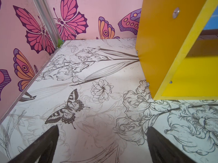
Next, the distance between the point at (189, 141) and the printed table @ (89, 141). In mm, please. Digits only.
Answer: 159
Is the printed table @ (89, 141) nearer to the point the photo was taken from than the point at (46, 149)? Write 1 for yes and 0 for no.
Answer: 0
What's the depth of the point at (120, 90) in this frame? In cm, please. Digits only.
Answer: 22.2
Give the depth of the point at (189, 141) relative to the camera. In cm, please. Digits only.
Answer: 15.6
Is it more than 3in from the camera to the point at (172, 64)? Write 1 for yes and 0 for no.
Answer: 1
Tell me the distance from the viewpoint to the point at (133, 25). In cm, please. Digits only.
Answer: 38.6
